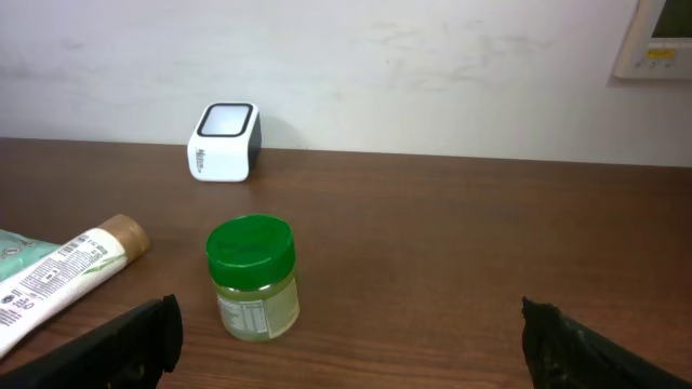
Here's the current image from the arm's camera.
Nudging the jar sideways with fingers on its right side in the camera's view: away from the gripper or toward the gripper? away from the gripper
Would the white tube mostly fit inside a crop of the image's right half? no
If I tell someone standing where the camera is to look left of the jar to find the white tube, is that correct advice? yes
